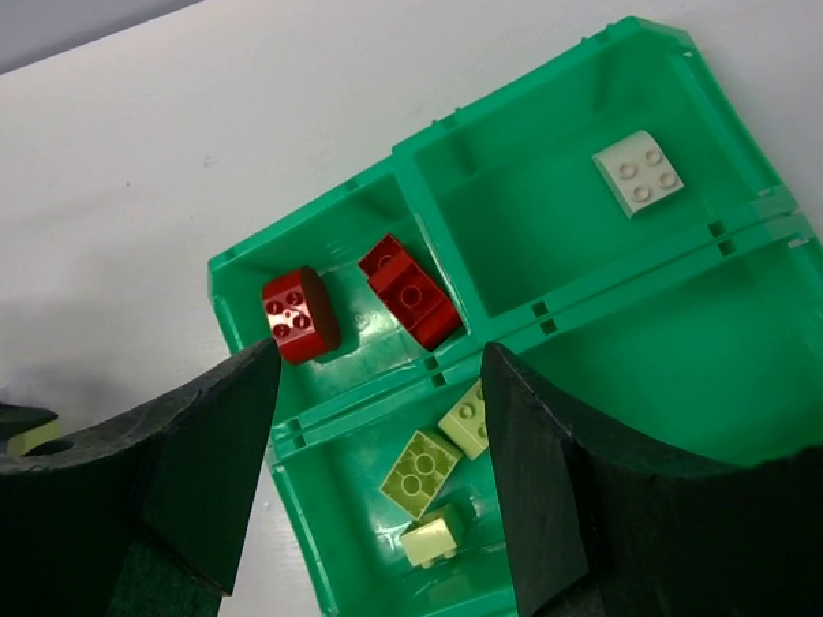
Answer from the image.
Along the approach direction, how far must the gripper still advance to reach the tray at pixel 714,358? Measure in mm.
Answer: 86 mm forward.
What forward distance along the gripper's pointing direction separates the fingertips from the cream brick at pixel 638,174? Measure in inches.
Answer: Estimated 6.8 in.
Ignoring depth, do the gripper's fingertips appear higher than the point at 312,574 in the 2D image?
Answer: Yes.
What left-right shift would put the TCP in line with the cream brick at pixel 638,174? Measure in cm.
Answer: Roughly 14.5 cm right for the cream brick at pixel 638,174.
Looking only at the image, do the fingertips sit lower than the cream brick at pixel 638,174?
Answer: Yes.
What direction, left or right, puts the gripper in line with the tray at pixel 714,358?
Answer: Right, judging by the image.
